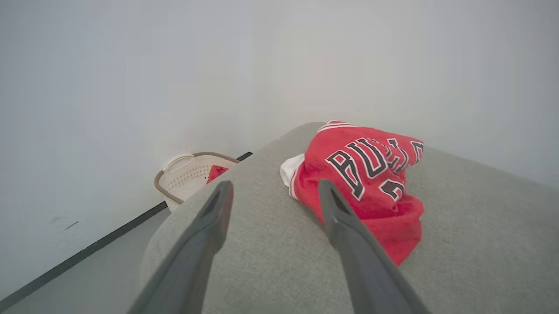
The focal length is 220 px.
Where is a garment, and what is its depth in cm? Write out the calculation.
Position in the image: (356, 156)
Edge pixels: (309, 146), (422, 210)
Span in pixels = √((422 − 309)² + (210 − 146)²) = 130 px
Actual span ≈ 14.6 cm
Depth = focal length × actual span / span in pixels = 220 × 14.6 / 130 = 24.7 cm
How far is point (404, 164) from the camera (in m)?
0.264
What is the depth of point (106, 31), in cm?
45.9
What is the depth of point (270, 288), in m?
0.207
